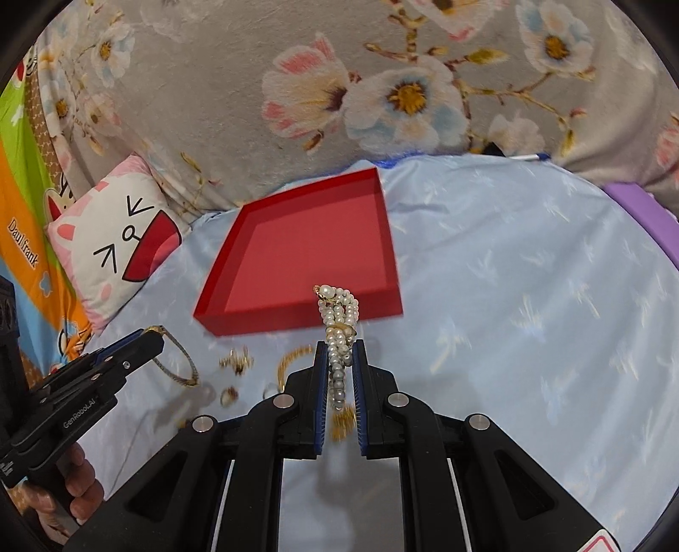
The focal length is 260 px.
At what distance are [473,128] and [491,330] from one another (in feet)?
1.269

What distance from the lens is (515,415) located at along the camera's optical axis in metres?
0.155

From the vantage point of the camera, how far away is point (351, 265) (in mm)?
326

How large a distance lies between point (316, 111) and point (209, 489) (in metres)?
0.503

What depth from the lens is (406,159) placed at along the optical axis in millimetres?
433

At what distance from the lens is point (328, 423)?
20.1 centimetres

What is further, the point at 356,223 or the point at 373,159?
the point at 373,159

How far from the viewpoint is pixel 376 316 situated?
0.852 feet

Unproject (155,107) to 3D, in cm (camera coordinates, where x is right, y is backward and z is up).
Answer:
(-39.4, -35.2, 37.8)

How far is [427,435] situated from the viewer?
0.202 feet

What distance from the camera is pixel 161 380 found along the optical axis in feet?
0.917

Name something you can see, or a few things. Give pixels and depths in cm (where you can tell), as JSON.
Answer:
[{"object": "pearl bracelet", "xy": [338, 323]}, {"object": "red tray", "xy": [297, 314], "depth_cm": 26.0}]

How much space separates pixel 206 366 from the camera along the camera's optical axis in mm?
280

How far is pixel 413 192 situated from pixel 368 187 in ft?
0.242

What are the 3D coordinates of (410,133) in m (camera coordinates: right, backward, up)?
(0.127, -0.412, 0.279)

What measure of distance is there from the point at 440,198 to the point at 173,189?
63.4cm

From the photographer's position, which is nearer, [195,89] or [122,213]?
[195,89]

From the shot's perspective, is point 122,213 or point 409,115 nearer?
point 409,115
